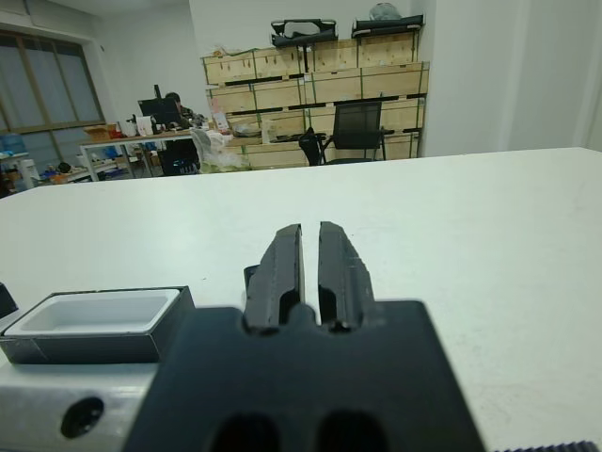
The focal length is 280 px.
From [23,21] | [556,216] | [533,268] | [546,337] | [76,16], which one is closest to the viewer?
[546,337]

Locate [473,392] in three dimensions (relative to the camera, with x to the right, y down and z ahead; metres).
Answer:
(0.077, 0.071, 0.132)

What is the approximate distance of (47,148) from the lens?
3.62 metres

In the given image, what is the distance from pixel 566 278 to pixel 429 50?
263.0cm

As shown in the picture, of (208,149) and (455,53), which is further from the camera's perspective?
(208,149)

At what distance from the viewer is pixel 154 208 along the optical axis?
0.46 meters

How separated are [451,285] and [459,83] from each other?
2.49 metres

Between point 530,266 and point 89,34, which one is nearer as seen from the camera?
point 530,266

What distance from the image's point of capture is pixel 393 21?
7.463ft

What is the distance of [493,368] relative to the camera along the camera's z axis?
0.14 m

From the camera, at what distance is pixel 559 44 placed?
1639mm

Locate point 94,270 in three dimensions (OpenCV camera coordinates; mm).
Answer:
(-216, 29, 277)

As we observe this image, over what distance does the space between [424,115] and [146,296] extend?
2797 millimetres

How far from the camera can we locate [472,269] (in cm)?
22.4

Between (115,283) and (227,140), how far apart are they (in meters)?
2.84

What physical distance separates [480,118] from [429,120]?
396 mm

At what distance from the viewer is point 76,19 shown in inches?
144.36

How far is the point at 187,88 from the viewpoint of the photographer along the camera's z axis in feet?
12.75

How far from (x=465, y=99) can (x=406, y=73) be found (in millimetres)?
573

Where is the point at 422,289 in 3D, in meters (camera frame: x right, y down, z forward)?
(0.083, 0.035, 0.206)

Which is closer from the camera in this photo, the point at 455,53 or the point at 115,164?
the point at 455,53

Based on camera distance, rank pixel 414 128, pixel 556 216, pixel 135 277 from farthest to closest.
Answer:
pixel 414 128, pixel 556 216, pixel 135 277

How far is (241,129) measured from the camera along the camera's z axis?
2.90m
